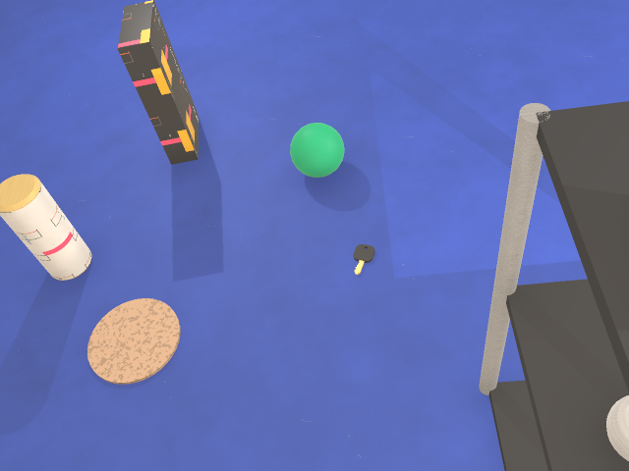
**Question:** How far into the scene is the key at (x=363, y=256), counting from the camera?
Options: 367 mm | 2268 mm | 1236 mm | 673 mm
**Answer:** 673 mm

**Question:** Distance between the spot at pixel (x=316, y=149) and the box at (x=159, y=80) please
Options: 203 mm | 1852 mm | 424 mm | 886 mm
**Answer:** 203 mm

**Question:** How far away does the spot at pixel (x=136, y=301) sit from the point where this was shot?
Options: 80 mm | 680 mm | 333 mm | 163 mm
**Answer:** 680 mm

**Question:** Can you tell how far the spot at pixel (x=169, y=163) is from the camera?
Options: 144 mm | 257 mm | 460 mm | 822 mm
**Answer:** 822 mm

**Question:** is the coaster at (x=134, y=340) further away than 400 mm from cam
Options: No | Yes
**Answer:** Yes

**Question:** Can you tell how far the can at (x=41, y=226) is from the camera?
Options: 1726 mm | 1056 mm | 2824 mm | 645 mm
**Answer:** 645 mm

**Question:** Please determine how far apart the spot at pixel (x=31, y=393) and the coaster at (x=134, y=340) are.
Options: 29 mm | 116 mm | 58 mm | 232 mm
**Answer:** 116 mm

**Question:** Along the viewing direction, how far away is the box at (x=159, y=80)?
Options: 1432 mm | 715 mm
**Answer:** 715 mm

